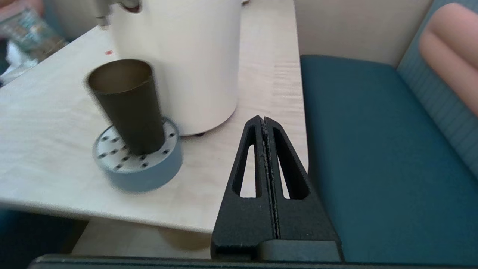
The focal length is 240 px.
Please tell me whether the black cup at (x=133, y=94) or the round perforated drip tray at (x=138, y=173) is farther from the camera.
The round perforated drip tray

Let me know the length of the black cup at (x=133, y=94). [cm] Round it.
13 centimetres

